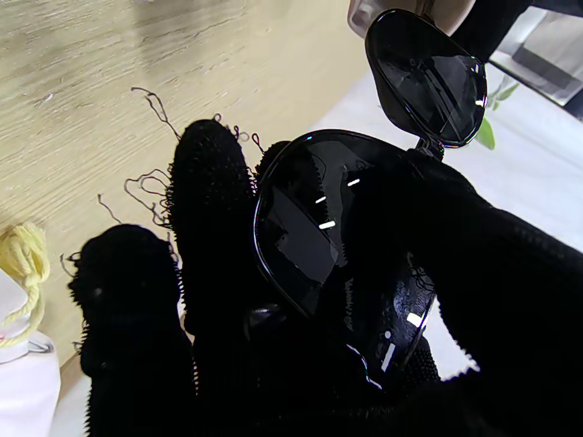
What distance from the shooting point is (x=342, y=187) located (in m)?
0.106

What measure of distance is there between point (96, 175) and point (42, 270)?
0.079 metres

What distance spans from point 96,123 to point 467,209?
0.256m

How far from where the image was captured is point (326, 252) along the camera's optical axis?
0.102m

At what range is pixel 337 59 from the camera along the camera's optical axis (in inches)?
23.81

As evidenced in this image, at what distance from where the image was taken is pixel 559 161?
2.743 feet

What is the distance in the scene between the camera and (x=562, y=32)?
7.496 feet

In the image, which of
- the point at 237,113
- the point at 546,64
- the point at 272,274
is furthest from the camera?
the point at 546,64

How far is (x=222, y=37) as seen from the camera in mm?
301

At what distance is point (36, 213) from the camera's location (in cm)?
24.8

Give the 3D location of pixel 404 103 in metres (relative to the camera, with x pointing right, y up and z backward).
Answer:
(0.056, 0.057, -0.159)

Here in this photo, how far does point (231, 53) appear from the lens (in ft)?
1.072

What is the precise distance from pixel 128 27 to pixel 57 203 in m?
0.135

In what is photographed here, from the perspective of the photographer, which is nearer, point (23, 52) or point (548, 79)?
point (23, 52)

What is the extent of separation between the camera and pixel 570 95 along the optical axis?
8.249ft

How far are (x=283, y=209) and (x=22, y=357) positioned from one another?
27.8 cm

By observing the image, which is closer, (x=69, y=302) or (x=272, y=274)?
(x=272, y=274)

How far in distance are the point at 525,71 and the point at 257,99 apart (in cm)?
307.9

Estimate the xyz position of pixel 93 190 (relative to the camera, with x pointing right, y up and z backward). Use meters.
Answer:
(-0.157, 0.022, -0.281)

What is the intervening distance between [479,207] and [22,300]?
10.16 inches

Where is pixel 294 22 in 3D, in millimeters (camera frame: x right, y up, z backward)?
(5, 233, -393)

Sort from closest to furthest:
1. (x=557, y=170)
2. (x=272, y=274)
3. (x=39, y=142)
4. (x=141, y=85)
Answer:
(x=272, y=274), (x=39, y=142), (x=141, y=85), (x=557, y=170)
